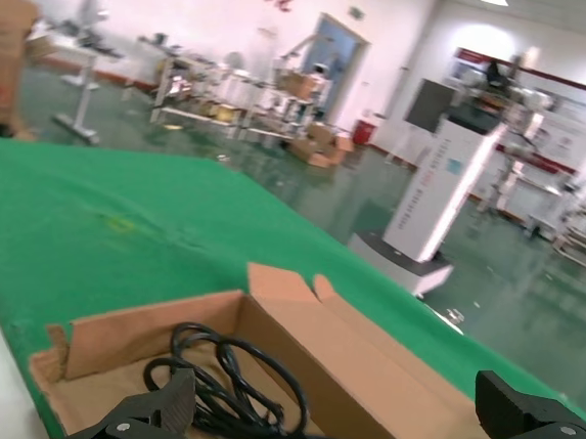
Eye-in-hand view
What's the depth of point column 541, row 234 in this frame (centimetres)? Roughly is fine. around 555 centimetres
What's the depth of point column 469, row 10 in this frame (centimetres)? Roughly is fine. around 616 centimetres
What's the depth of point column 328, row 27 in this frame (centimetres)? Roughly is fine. around 562 centimetres
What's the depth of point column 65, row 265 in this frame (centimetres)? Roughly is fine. around 44 centimetres
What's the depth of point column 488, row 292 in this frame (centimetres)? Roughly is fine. around 321 centimetres
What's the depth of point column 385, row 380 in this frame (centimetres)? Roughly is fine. around 44 centimetres
